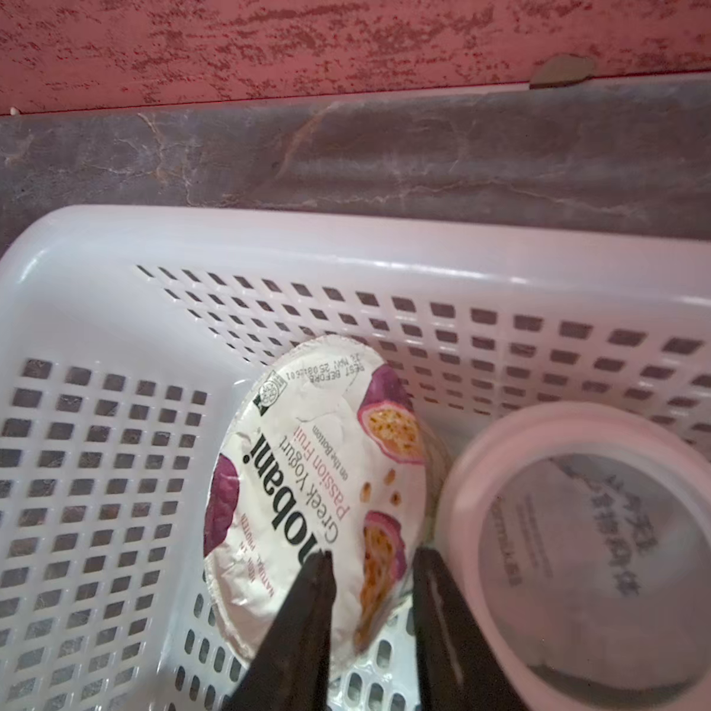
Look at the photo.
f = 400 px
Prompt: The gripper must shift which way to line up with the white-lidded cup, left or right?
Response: right

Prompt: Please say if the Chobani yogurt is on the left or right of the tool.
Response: left

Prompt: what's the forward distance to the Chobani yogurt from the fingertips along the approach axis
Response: 0.037 meters

